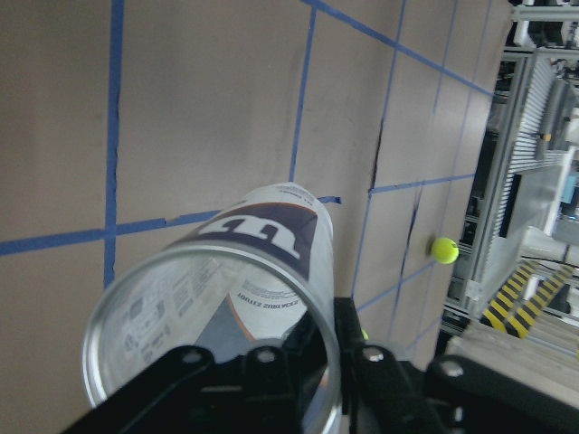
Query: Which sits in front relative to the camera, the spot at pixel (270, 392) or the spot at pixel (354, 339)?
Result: the spot at pixel (270, 392)
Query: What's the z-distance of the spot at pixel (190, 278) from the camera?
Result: 199 millimeters
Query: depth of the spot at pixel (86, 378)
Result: 147 millimeters
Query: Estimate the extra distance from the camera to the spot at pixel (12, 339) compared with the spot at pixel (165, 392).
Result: 224 millimeters
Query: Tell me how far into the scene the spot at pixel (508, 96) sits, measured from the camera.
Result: 1447 millimeters
